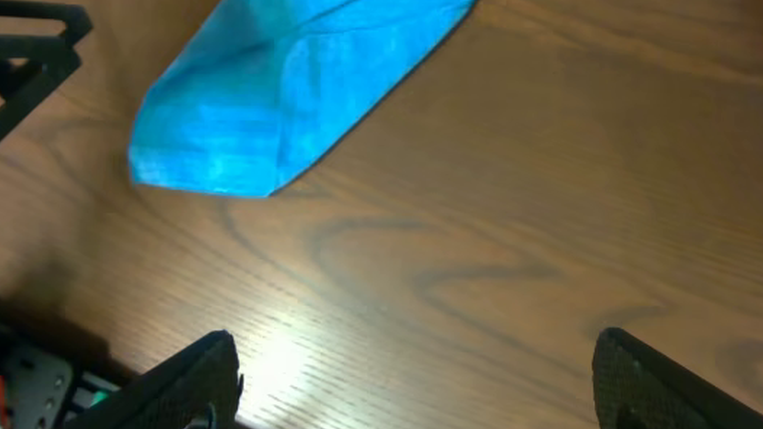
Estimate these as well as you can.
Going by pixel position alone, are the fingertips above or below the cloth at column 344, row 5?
below
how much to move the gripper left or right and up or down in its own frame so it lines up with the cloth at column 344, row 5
6.1 centimetres left; 5.0 centimetres up
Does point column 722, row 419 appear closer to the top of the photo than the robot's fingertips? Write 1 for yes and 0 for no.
0
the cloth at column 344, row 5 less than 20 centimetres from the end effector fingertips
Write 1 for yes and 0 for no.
0
